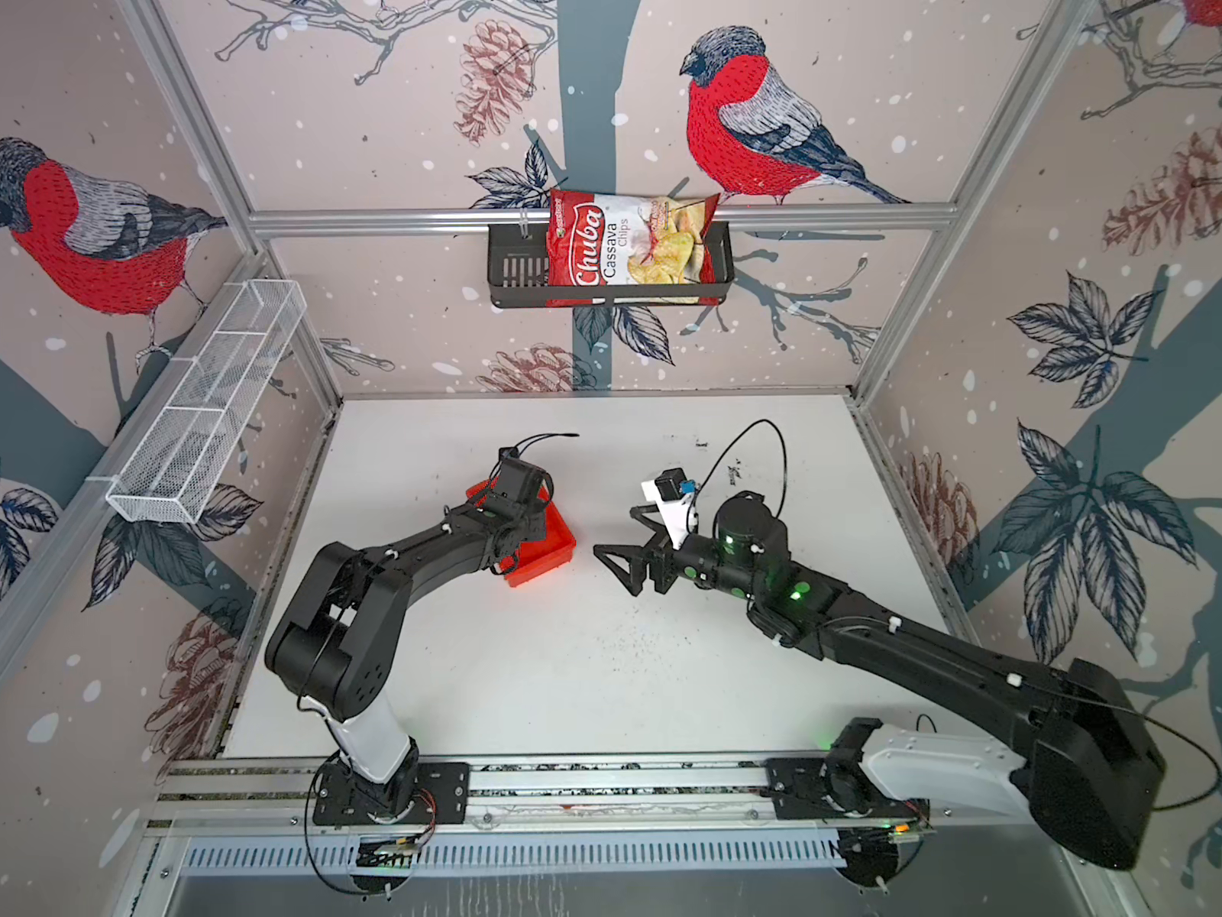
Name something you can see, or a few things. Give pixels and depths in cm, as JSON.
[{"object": "white wire mesh shelf", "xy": [219, 380], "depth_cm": 82.7}]
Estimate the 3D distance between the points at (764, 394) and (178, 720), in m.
1.22
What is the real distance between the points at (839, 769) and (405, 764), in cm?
51.8
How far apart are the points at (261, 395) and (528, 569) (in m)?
0.48
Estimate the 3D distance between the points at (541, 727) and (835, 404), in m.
0.91
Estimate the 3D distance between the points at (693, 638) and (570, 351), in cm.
62.9
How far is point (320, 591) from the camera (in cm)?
49.1
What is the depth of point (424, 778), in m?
0.76
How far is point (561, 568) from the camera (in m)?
0.97
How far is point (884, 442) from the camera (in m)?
1.20
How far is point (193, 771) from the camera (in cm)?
78.1
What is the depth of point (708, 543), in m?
0.67
